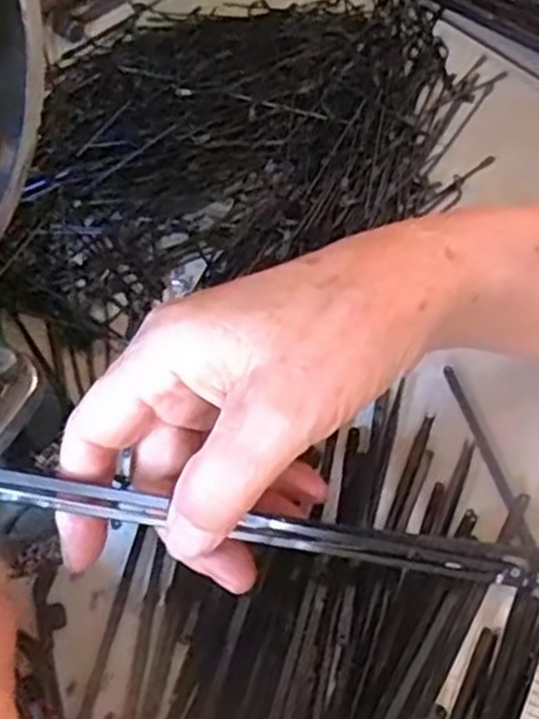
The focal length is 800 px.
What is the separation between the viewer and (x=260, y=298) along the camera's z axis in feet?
0.737

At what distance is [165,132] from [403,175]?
0.114 m

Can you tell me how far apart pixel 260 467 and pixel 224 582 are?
0.047 m

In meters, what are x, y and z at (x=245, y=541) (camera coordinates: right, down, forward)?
(-0.007, 0.055, 0.244)

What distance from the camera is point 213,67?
40.2 cm

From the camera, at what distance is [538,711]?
237 mm

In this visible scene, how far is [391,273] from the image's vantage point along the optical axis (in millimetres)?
222

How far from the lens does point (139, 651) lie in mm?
256

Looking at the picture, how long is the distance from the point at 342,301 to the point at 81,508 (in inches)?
3.87

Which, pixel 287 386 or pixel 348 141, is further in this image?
pixel 348 141

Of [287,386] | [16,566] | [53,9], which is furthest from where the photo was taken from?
[53,9]

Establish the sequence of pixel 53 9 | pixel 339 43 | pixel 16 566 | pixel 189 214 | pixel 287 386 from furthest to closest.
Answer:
pixel 53 9
pixel 339 43
pixel 189 214
pixel 16 566
pixel 287 386

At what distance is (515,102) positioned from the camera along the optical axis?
39.2 cm

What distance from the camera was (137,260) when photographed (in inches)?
13.71

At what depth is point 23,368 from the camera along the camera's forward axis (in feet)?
0.914

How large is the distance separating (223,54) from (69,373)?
0.642ft

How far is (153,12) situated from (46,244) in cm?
19.4

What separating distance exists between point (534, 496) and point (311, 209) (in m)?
0.156

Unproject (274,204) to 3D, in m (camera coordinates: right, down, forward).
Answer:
(0.002, -0.070, 0.357)

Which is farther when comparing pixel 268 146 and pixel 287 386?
pixel 268 146

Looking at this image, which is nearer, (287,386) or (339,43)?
(287,386)

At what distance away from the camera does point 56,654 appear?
0.255m

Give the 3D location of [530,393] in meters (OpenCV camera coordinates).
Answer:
(0.097, 0.013, 0.296)
